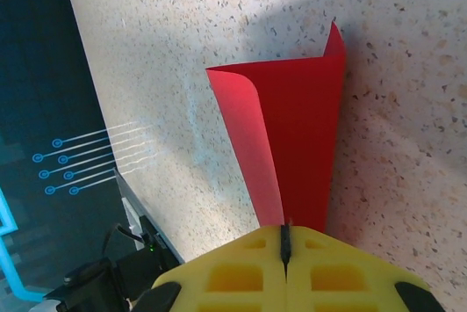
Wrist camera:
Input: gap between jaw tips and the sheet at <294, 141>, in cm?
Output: 3.8 cm
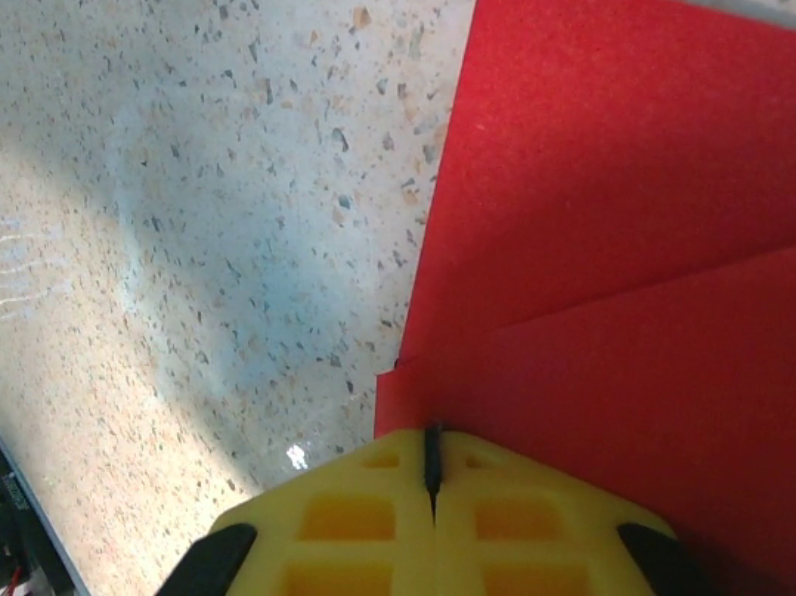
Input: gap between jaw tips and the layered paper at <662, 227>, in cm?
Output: 5.4 cm
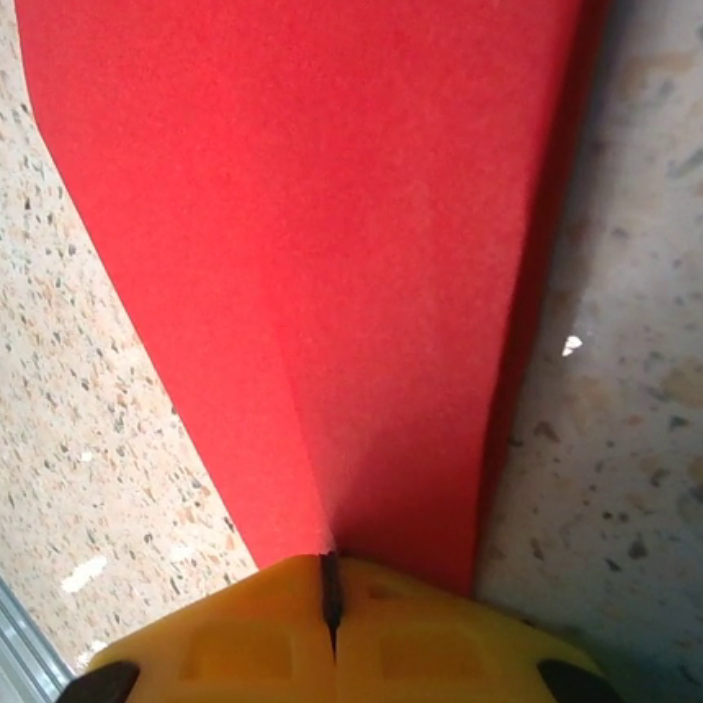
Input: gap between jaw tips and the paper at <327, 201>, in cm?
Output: 5.6 cm
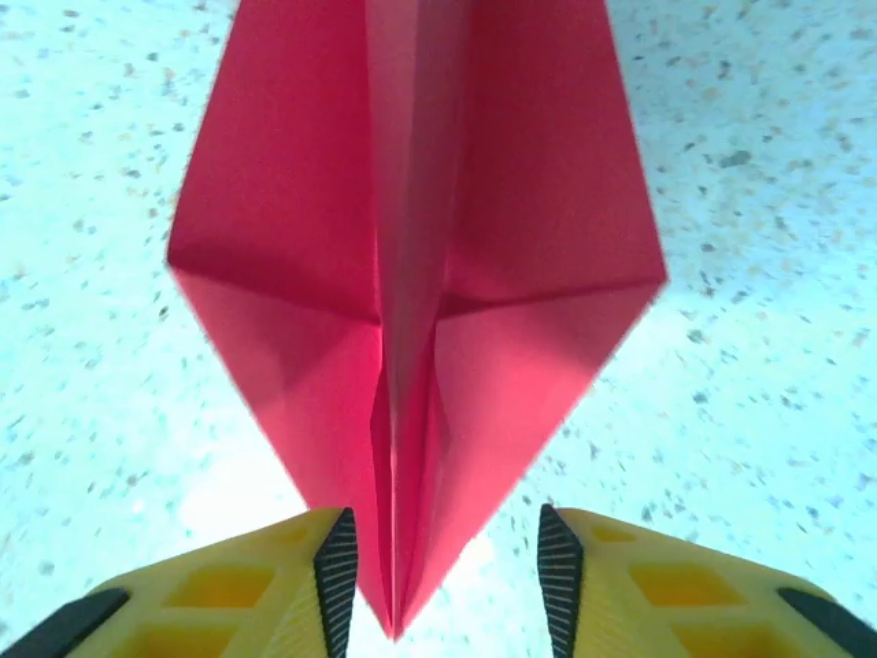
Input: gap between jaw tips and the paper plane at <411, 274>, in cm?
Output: 5.5 cm
